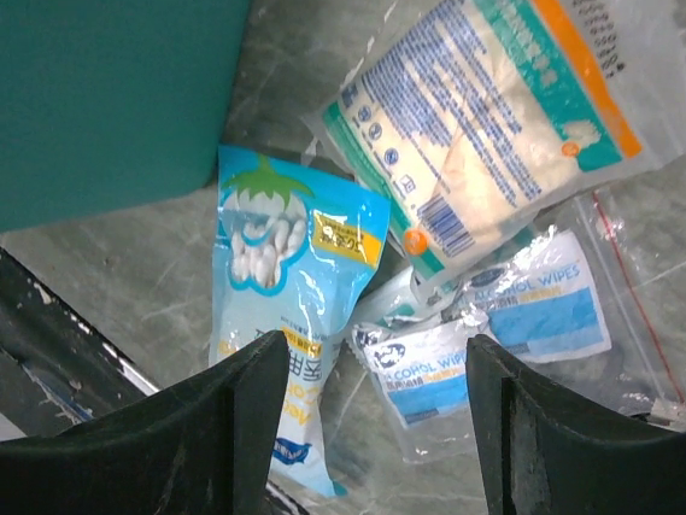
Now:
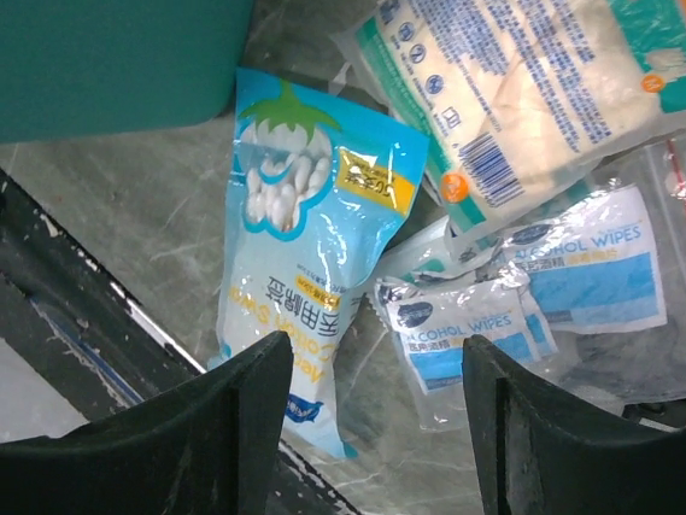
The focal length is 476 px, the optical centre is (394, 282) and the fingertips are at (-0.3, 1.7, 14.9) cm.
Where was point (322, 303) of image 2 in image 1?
[306, 351]
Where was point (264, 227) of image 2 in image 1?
[249, 284]
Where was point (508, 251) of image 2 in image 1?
[468, 293]
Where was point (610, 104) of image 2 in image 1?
[538, 166]
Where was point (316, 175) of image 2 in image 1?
[294, 236]
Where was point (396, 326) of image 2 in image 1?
[373, 367]
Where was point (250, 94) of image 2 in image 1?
[231, 167]
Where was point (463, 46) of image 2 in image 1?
[413, 124]
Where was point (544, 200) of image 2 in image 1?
[493, 248]
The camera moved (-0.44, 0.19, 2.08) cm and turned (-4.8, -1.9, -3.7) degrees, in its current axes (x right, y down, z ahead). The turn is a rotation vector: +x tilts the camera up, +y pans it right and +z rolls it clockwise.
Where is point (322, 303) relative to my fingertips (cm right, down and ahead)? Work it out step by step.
Same point in image 1: (306, 351)
Lens distortion: small
Without the rotation = (306, 351) rotated by (4.8, 1.9, 3.7) degrees = (320, 305)
Shift in x = 320 - 322 = -2 px, too small to triangulate
Depth ≈ 18.4 cm
Right of the camera = (x - centre x) * depth / focal length = (322 - 394) * 18.4 / 476 = -2.8 cm
Down from the camera = (y - centre y) * depth / focal length = (303 - 282) * 18.4 / 476 = 0.8 cm
Offset = (right, down, depth) - fingertips = (-2.8, 0.8, 18.4) - (-0.3, 1.7, 14.9) = (-2.5, -0.9, 3.5) cm
Would the fingertips close on that exact spot? no
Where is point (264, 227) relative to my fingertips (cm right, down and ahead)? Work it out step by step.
Same point in image 1: (249, 284)
Lens distortion: small
Without the rotation = (249, 284) rotated by (4.8, 1.9, 3.7) degrees = (267, 235)
Shift in y = 235 - 227 = 8 px, too small to triangulate
Depth ≈ 19.7 cm
Right of the camera = (x - centre x) * depth / focal length = (264 - 394) * 19.7 / 476 = -5.4 cm
Down from the camera = (y - centre y) * depth / focal length = (227 - 282) * 19.7 / 476 = -2.3 cm
Offset = (right, down, depth) - fingertips = (-5.4, -2.3, 19.7) - (-0.3, 1.7, 14.9) = (-5.1, -4.0, 4.8) cm
Would the fingertips close on that exact spot? no
